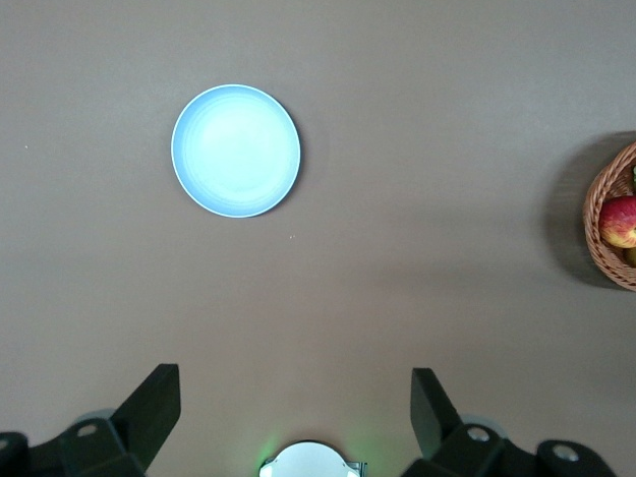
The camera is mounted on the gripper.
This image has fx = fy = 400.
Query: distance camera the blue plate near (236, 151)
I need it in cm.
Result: 61.8 cm
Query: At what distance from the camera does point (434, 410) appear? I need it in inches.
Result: 4.7 in
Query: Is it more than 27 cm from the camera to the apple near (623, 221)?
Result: Yep
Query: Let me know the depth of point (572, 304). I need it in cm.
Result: 65.2 cm
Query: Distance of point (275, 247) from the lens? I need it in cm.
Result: 65.5 cm
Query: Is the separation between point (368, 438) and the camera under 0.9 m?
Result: Yep
